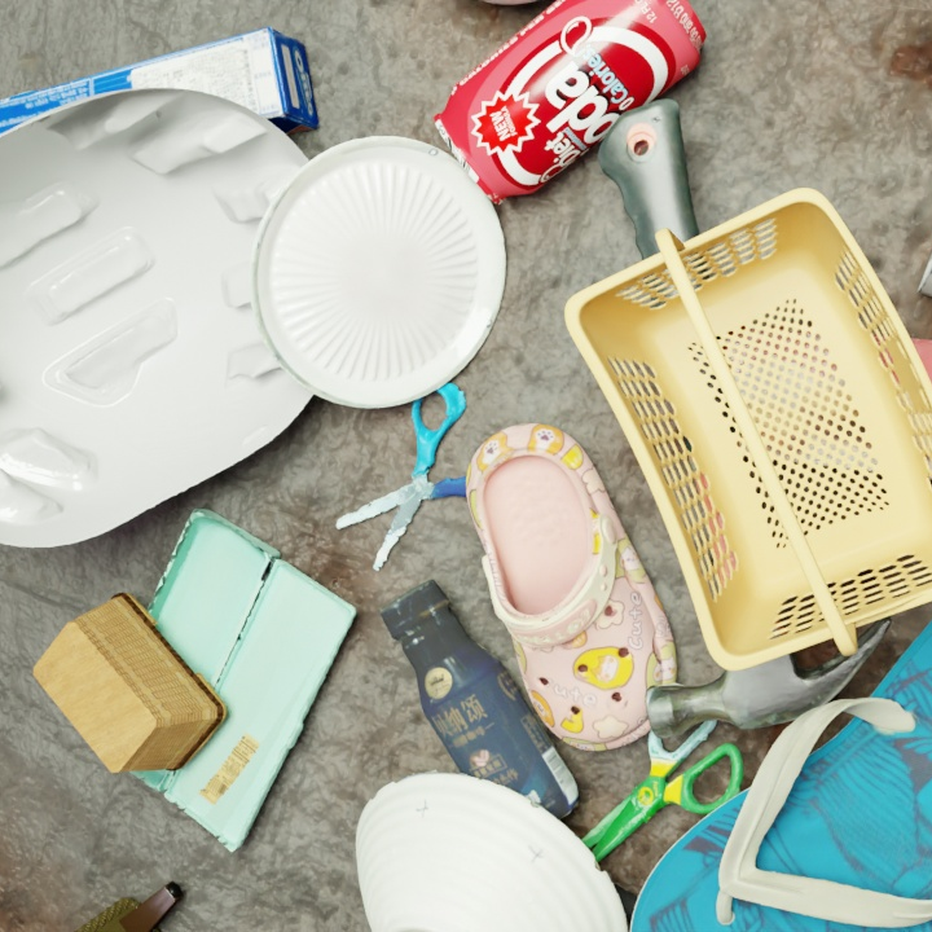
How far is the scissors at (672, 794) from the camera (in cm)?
69.7
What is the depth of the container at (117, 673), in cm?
75.7
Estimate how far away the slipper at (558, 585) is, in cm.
67.3
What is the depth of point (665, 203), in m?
0.613
